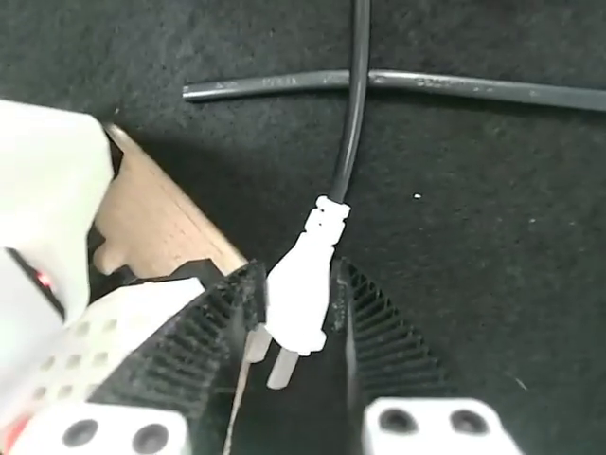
Q: When you look at this picture and think about how far things are from the camera, which would you say is nearer, the white two-prong plug at <302, 301> or pixel <76, 430>? Format: JSON
A: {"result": "pixel <76, 430>"}
Q: Is pixel <566, 21> less than 20 cm away from where the picture was taken? Format: JSON
A: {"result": true}
Q: What's the distance from my viewpoint to pixel <324, 362>? In cm, please. Format: JSON
A: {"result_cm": 13.6}
Q: Tell me which of pixel <600, 203> and pixel <128, 372> is more distant from the lens. Format: JSON
A: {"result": "pixel <600, 203>"}
Q: Let me know the depth of pixel <309, 270>. In cm, please. Format: JSON
A: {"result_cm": 12.5}
